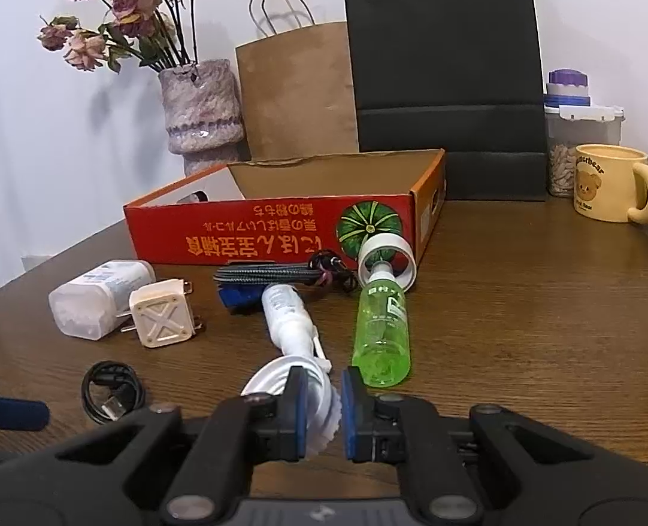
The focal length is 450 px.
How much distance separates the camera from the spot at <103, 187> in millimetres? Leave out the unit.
969
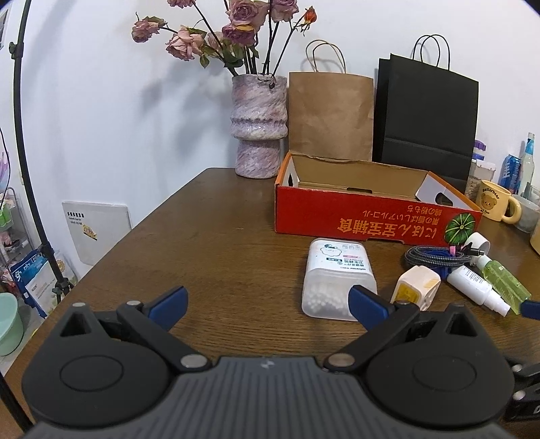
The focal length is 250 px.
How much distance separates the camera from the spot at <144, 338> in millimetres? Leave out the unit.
67
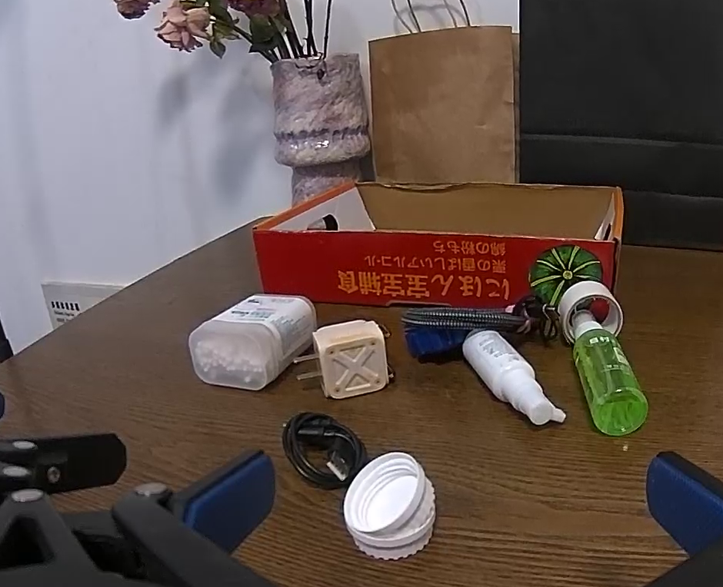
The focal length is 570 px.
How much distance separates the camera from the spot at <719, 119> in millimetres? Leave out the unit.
522
